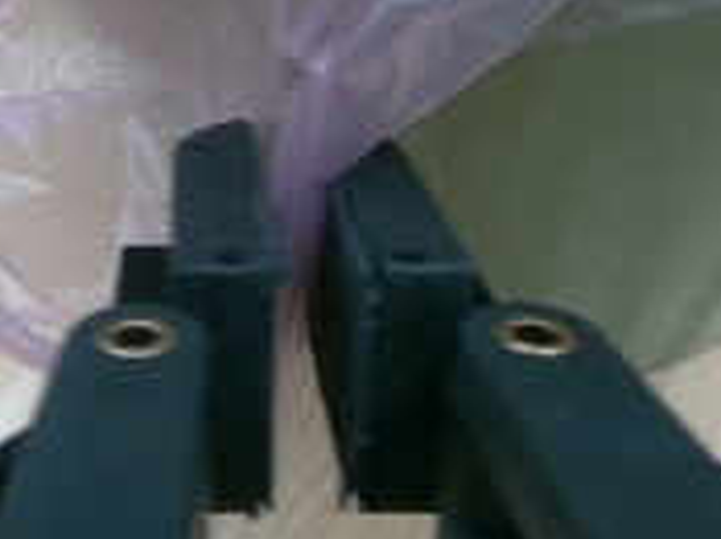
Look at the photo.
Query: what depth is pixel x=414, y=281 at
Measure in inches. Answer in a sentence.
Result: From the viewpoint of this photo, pixel x=414, y=281 is 3.1 inches away.
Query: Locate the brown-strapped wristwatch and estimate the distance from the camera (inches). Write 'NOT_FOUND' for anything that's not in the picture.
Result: NOT_FOUND
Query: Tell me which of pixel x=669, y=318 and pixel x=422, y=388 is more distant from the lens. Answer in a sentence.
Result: Of pixel x=669, y=318 and pixel x=422, y=388, the one farther from the camera is pixel x=669, y=318.
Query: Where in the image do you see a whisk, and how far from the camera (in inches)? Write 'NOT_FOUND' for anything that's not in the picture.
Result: NOT_FOUND
